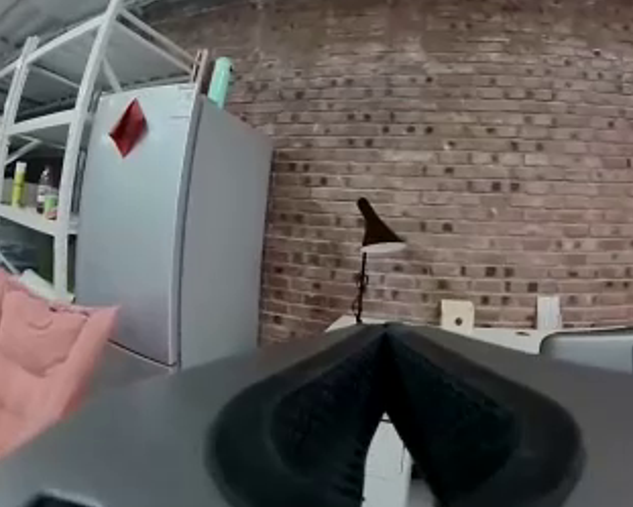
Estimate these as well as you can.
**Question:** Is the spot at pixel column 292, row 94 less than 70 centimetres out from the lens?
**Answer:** Nope.

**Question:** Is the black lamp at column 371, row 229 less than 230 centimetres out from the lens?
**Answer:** Yep.

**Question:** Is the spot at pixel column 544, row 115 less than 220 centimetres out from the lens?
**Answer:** Yep.

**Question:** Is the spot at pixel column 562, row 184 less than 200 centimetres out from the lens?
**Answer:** Yep.

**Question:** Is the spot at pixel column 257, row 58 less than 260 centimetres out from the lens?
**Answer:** Yep.

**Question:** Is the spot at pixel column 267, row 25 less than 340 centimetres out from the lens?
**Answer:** Yep.

